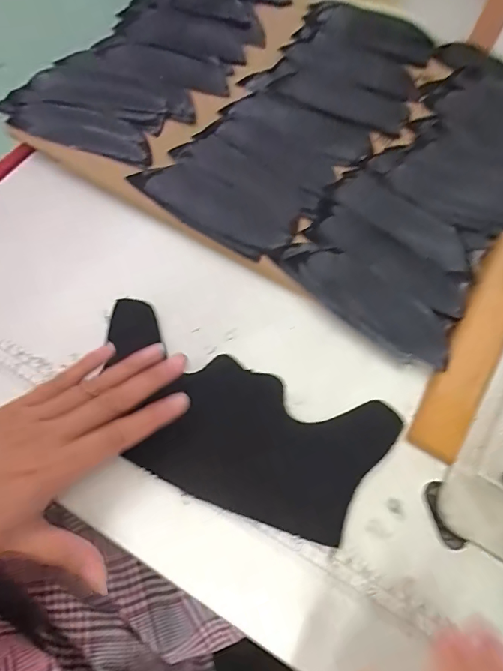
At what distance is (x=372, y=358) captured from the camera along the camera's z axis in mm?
326

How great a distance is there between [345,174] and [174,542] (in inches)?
12.74

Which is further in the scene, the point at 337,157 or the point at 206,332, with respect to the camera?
the point at 337,157

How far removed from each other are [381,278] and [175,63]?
290mm

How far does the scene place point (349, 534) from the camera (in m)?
0.276

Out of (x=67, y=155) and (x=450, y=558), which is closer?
(x=450, y=558)

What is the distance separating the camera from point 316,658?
0.250 meters

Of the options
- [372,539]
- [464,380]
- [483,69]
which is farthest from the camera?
[483,69]

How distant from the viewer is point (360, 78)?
0.427 m

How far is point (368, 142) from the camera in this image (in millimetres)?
400

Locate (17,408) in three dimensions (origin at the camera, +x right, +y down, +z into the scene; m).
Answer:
(-0.145, 0.045, 0.268)

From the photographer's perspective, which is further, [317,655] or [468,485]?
[468,485]

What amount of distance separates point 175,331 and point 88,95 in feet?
0.825

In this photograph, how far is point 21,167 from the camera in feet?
1.198

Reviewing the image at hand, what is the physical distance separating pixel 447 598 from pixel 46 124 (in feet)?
1.575

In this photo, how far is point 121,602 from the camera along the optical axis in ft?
1.063

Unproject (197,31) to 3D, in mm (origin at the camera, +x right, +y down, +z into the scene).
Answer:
(-58, -329, 464)

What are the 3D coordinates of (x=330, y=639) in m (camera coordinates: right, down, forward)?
(0.047, 0.178, 0.254)

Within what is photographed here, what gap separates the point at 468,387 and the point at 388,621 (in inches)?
6.34

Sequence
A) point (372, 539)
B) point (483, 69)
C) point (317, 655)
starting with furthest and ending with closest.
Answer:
1. point (483, 69)
2. point (372, 539)
3. point (317, 655)

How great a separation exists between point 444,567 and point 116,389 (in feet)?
0.772

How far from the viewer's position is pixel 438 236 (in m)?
0.363

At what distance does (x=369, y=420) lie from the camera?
0.307 metres
